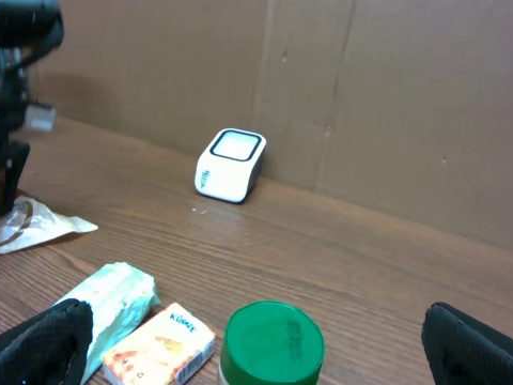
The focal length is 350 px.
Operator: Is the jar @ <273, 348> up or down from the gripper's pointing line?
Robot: Down.
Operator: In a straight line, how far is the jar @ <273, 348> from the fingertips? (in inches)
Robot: Approx. 5.3 in.
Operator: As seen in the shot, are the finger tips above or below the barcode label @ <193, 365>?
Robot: Above.
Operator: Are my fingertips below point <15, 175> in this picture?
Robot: Yes.
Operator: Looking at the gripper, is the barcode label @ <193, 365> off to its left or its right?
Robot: Left.
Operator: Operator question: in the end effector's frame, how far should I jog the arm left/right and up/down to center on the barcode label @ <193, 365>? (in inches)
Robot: 2.1 in to the left, 6.6 in down.
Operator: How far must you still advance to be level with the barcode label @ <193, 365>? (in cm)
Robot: Approx. 12.0 cm.
